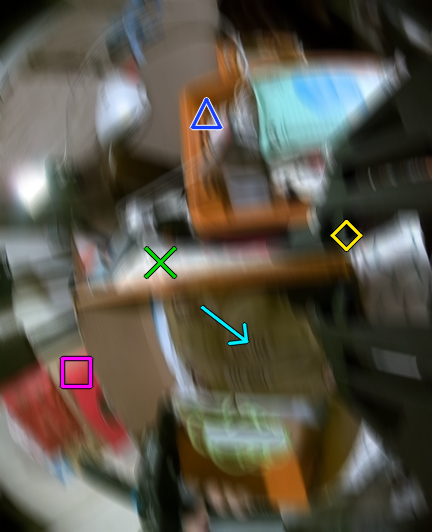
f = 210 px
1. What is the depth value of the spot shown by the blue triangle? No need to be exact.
Maybe 11 inches.
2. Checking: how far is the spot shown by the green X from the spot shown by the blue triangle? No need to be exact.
I get 10 inches.
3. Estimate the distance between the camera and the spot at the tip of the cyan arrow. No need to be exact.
Looks like 5 inches.
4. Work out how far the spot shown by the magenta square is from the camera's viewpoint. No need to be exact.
I'd estimate 16 inches.
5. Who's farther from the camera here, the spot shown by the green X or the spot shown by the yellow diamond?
That would be the spot shown by the green X.
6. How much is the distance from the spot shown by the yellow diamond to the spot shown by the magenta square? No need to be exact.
Just about 25 inches.
